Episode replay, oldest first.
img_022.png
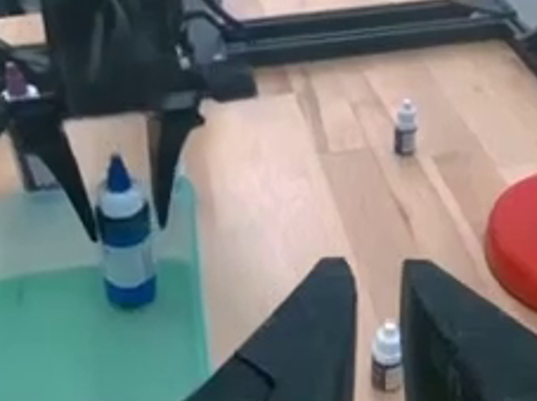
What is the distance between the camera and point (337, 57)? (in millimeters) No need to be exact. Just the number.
802
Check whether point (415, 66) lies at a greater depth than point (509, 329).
yep
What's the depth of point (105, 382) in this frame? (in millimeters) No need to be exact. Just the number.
481
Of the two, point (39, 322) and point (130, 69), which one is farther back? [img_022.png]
point (39, 322)
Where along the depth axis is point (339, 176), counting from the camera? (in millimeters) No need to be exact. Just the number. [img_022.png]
640
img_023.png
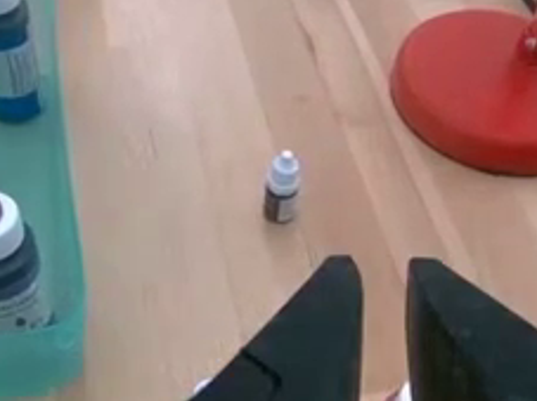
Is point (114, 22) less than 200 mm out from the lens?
nope
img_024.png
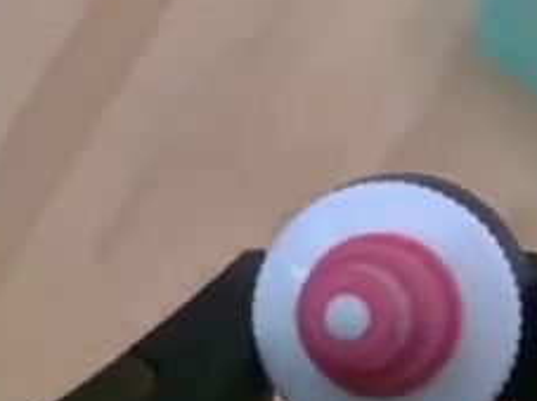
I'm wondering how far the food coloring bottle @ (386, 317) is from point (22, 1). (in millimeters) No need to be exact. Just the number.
232
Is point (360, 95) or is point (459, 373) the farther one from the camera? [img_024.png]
point (360, 95)
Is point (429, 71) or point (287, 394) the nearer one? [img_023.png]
point (287, 394)
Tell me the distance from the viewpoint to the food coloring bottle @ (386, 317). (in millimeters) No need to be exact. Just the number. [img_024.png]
75
